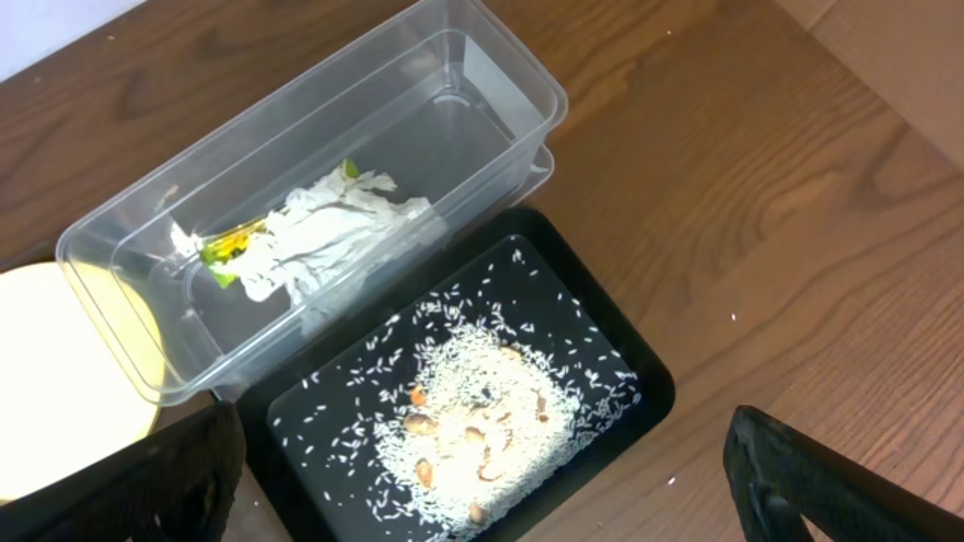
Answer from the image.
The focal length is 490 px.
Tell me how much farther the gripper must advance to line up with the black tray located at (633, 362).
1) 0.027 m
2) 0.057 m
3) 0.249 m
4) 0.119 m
3) 0.249 m
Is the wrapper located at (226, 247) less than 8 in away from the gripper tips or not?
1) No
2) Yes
1) No
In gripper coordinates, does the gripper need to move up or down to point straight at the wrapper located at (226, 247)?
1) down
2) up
1) down
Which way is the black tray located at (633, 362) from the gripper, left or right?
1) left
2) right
2) right
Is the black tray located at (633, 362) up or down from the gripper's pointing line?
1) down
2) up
1) down
